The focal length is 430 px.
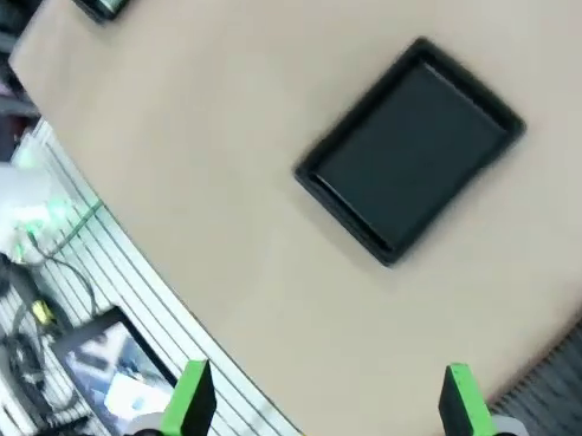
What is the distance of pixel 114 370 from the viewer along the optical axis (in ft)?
2.026

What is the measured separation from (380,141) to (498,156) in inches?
4.67

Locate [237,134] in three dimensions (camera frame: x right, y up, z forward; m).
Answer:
(-0.061, 0.095, 0.472)

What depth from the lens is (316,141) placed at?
0.440 metres

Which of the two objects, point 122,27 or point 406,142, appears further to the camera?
point 122,27

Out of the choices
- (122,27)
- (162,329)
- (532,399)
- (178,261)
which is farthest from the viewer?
(162,329)

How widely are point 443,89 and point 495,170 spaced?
0.318 feet

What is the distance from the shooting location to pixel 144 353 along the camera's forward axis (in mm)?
656

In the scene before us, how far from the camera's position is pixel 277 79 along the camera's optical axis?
457 mm

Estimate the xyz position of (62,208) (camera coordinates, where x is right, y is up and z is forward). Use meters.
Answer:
(-0.450, 0.026, 0.750)

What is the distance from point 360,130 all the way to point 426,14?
5.91 inches

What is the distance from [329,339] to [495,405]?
185 mm

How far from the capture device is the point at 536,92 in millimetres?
362

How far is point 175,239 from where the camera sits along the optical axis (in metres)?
0.496

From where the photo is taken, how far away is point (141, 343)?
26.19 inches

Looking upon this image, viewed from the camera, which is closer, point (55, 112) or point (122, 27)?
point (122, 27)

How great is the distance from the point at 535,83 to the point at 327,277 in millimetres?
297

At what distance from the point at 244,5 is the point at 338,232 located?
301 mm

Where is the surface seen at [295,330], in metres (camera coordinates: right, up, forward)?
(0.004, -0.120, 0.442)

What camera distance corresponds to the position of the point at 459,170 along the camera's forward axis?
1.271 feet

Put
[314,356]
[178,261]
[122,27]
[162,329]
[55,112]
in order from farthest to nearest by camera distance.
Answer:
1. [162,329]
2. [55,112]
3. [122,27]
4. [178,261]
5. [314,356]

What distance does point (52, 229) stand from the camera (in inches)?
29.60

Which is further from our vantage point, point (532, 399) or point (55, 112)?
point (55, 112)
